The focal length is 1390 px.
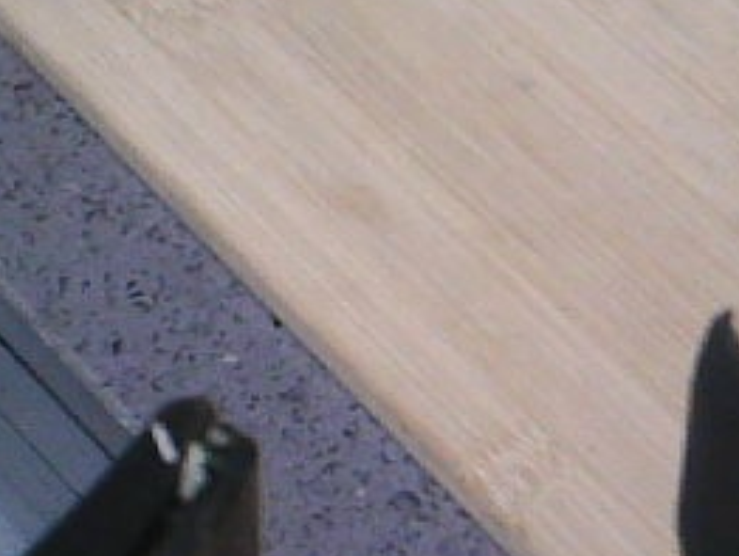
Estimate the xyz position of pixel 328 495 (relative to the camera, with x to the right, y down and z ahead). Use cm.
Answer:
(-0.8, 4.5, 30.3)

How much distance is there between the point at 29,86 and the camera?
338mm

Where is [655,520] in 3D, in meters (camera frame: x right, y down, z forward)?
(0.058, 0.049, 0.288)

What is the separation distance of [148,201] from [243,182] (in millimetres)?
27

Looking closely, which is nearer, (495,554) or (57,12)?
(495,554)

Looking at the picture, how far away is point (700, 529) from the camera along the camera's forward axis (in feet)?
0.353

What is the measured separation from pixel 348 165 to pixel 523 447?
7.5 cm

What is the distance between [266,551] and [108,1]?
0.133m

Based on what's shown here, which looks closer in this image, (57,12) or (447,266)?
(447,266)

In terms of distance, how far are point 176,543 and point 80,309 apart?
0.750ft

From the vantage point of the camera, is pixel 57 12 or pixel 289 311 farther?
pixel 57 12

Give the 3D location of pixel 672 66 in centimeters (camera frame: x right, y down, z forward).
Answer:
(7.4, -5.1, 33.3)

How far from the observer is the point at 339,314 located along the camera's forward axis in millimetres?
303

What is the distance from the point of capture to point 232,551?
0.354 feet

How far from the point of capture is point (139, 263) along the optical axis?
1.052ft

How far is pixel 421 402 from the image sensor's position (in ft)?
0.970

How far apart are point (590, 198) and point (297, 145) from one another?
68 mm

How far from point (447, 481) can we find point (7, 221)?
4.58 inches

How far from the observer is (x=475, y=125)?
323 millimetres

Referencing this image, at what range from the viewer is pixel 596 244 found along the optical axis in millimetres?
312

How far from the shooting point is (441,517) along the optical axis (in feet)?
0.991
